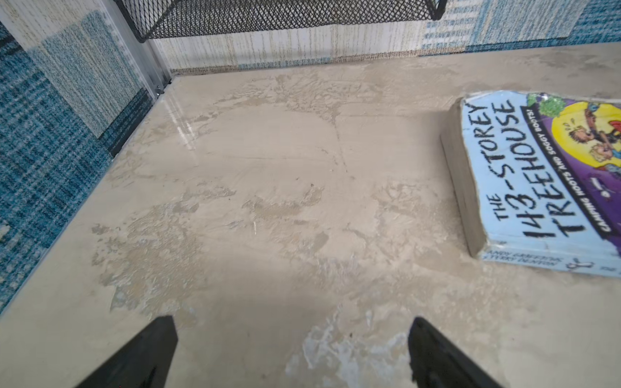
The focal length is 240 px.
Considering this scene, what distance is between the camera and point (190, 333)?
0.510 ft

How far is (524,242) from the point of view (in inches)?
6.35

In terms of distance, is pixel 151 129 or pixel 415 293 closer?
pixel 415 293

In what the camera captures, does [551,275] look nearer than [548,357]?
No

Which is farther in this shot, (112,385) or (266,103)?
(266,103)

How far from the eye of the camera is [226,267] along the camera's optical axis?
182 mm

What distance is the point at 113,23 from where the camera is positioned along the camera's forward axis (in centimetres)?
33.6

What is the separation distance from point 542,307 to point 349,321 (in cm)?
11.4

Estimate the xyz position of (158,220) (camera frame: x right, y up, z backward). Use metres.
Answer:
(-0.140, -0.023, -0.211)

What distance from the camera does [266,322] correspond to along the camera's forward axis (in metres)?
0.16

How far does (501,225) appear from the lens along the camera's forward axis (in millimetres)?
167

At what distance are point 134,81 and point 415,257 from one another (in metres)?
0.47

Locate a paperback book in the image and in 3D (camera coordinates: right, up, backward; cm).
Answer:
(557, 178), at (16.9, 1.0, -18.3)

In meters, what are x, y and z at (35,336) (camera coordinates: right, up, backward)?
(-0.195, -0.095, -0.156)

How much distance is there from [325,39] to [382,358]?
15.48 inches

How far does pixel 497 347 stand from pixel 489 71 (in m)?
0.31

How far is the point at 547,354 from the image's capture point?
0.15 metres

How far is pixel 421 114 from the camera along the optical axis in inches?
10.96
